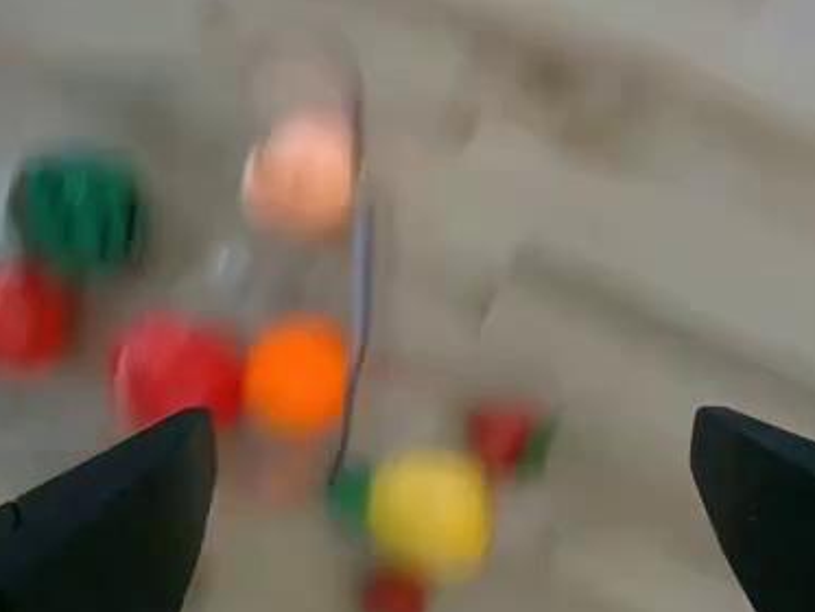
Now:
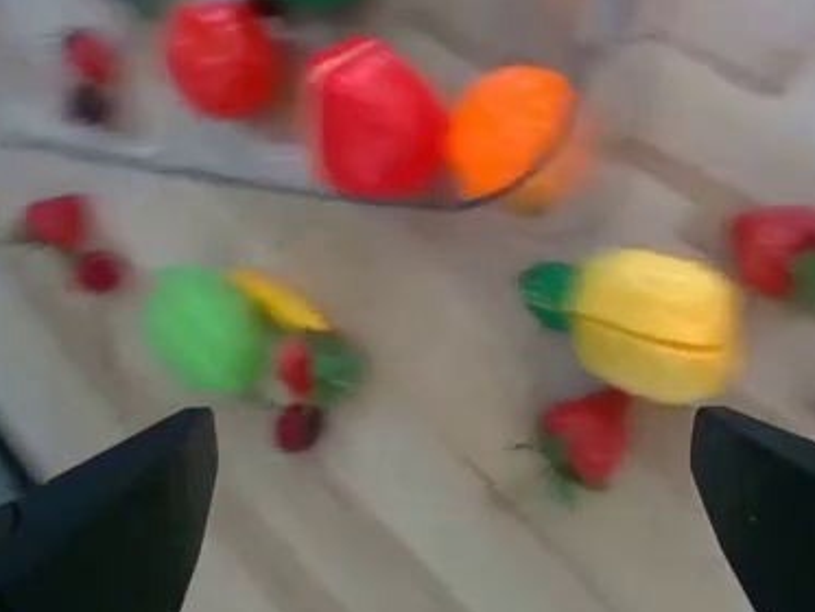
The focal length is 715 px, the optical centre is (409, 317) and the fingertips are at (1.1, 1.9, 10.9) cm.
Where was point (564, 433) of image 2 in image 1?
[382, 598]
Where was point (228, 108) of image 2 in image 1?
[19, 367]
